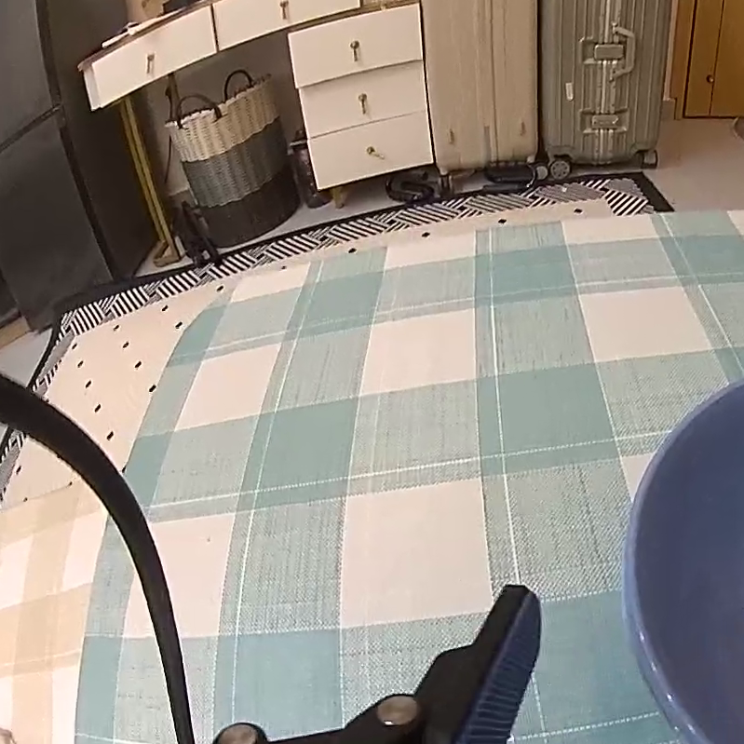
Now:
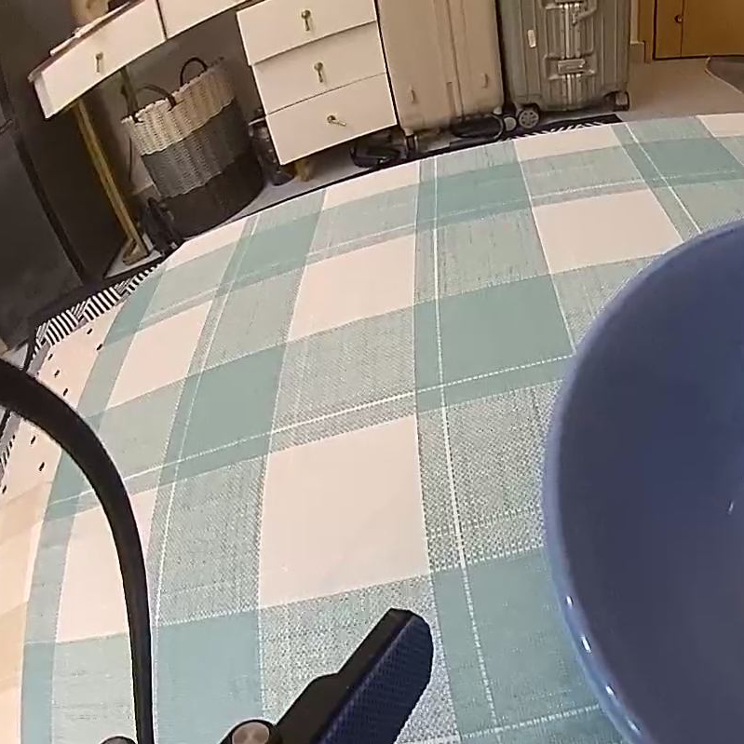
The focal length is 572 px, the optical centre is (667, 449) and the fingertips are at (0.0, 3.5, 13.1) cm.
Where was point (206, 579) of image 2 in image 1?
[288, 598]
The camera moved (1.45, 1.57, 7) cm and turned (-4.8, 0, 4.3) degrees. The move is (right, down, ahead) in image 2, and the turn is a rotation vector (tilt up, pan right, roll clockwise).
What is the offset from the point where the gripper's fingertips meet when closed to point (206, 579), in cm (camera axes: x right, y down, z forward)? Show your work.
In image 1: (288, 598)
Lens distortion: too large to triangulate
Depth ≈ 21.4 cm
Right of the camera ≈ -23.4 cm
Down from the camera ≈ 6.6 cm
From the fingertips = (right, down, depth) - fingertips = (-23.4, 6.6, 21.4) - (0.0, 3.5, 13.1) = (-23.4, 3.1, 8.3) cm
Between the fingers? no
